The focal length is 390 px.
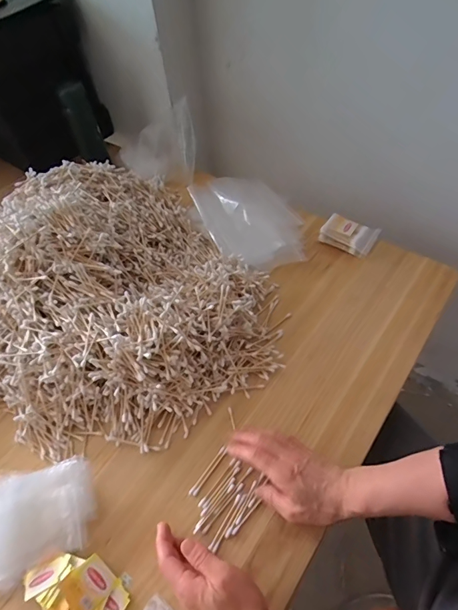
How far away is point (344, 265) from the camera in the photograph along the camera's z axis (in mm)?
631

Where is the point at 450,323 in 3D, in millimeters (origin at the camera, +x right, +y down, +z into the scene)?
(432, 36, 761)

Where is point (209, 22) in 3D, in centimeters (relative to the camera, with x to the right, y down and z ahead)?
(-3.6, -52.9, 73.0)

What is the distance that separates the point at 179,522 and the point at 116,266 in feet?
1.22

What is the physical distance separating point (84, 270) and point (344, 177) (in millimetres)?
491

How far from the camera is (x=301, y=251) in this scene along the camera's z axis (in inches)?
25.47

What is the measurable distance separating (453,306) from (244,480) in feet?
1.70

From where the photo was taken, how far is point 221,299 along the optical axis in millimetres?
557

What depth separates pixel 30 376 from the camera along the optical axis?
0.52 m

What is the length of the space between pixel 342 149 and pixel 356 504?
22.53 inches

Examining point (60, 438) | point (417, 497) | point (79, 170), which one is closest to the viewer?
point (417, 497)

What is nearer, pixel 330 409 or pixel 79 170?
pixel 330 409

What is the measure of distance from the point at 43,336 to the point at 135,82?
0.58 m

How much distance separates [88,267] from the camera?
56.5cm

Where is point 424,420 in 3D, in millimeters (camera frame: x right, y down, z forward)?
(462, 272, 921)

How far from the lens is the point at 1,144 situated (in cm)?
83.3

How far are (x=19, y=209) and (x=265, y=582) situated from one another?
1.918 feet

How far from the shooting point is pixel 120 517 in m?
0.45

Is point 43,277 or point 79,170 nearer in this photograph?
point 43,277

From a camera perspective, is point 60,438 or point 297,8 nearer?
point 60,438

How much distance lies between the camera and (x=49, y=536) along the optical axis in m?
0.43

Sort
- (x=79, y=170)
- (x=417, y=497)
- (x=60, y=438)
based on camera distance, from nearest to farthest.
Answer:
(x=417, y=497)
(x=60, y=438)
(x=79, y=170)

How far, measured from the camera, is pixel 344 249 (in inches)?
25.16
